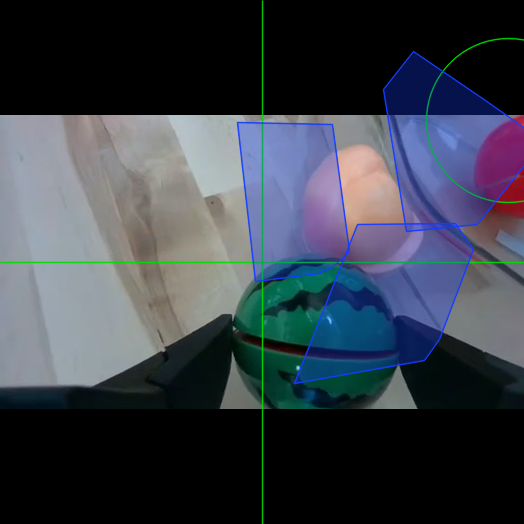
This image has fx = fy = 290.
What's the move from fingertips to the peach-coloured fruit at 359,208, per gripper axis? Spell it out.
Right: two centimetres; up: four centimetres; forward: three centimetres.
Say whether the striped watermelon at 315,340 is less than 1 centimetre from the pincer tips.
No.
